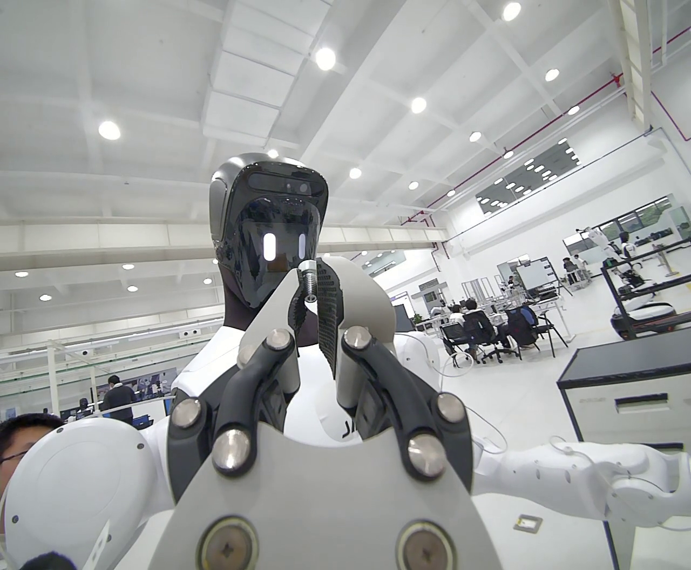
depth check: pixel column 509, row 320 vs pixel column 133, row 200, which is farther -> pixel column 133, row 200
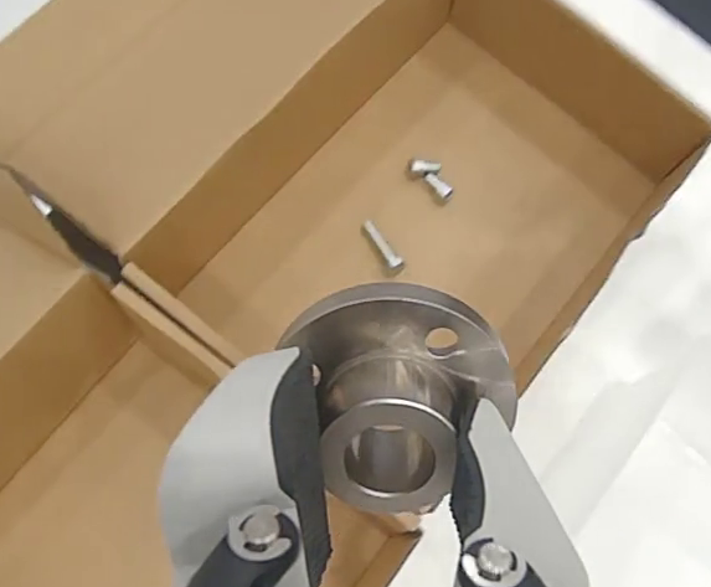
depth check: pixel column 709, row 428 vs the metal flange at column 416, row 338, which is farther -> pixel column 709, row 428
